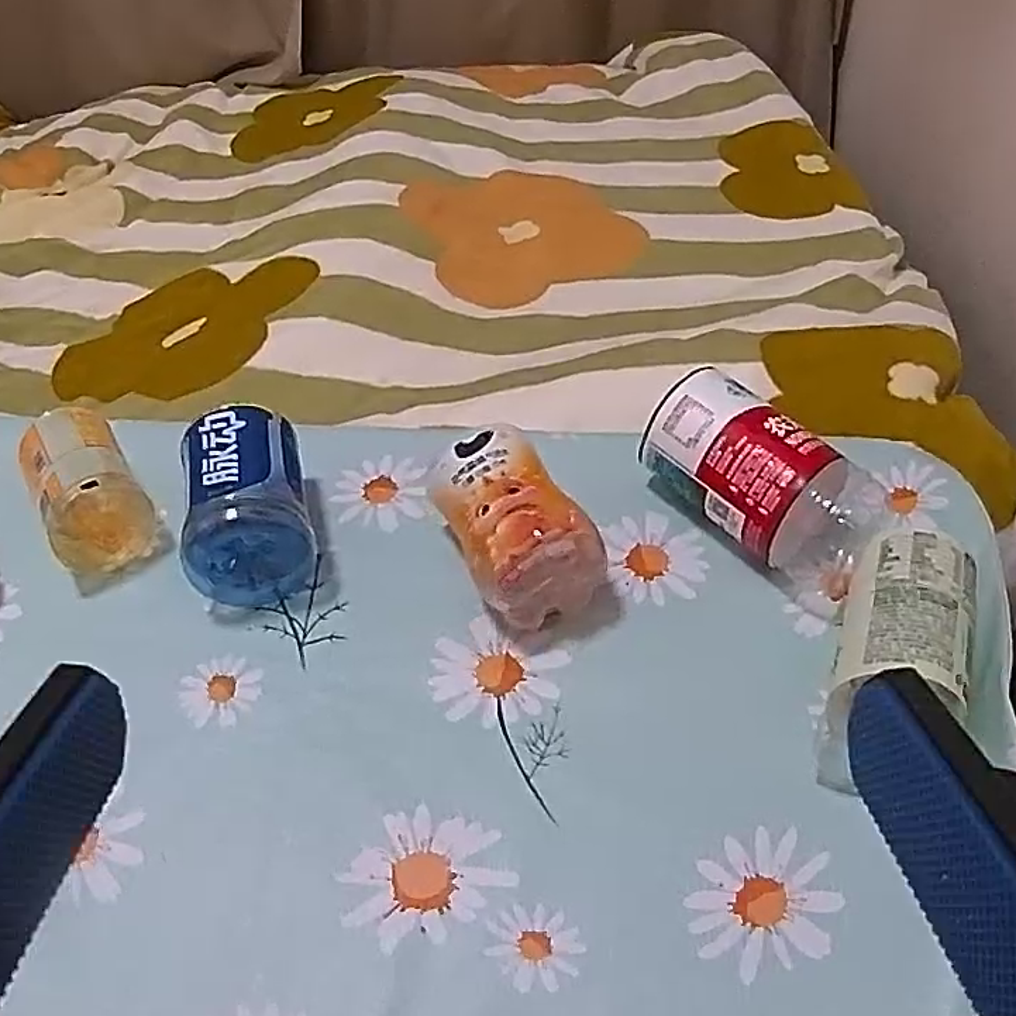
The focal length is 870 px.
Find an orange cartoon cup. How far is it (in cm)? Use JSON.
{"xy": [534, 555], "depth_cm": 36.6}
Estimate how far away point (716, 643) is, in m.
0.389
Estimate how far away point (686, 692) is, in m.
0.370
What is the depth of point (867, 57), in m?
1.261
